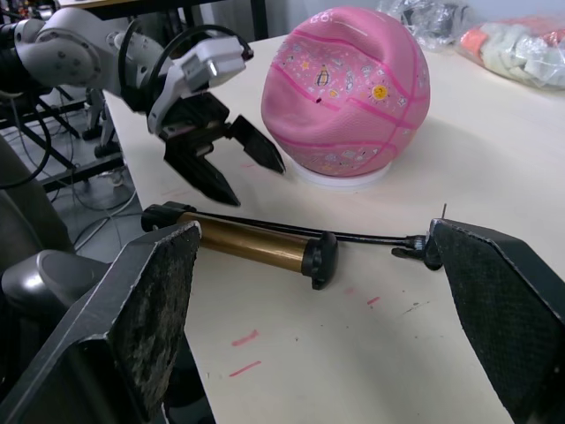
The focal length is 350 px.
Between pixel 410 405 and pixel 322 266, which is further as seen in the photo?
pixel 322 266

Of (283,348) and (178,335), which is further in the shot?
(283,348)

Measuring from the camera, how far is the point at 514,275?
0.066m

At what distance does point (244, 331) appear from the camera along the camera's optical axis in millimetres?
246

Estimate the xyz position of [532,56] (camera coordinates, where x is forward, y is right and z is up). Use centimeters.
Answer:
(50.2, 36.7, 22.4)

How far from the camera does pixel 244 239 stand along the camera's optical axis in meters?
0.292

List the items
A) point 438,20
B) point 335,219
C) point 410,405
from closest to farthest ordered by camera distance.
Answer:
point 410,405 → point 335,219 → point 438,20

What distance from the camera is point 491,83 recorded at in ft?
1.788

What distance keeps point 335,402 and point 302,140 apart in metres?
0.217

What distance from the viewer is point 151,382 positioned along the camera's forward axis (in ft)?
0.216

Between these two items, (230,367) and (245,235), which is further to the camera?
(245,235)

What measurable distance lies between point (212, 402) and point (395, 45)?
12.17 inches

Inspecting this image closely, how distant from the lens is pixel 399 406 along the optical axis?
20.0cm

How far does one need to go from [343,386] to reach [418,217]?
17.4cm

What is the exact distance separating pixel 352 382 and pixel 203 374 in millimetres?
96

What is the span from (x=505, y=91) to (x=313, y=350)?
0.508m

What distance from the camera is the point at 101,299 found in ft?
0.198

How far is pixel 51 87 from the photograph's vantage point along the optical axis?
0.314 meters

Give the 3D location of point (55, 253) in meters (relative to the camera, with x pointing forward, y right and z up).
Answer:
(0.398, -0.266, -0.051)

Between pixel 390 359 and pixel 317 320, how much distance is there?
0.055 meters

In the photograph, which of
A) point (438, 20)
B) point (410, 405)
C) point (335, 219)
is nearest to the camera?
point (410, 405)

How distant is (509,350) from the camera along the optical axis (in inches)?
2.66

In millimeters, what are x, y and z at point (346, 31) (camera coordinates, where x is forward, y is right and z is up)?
(332, 61, 172)
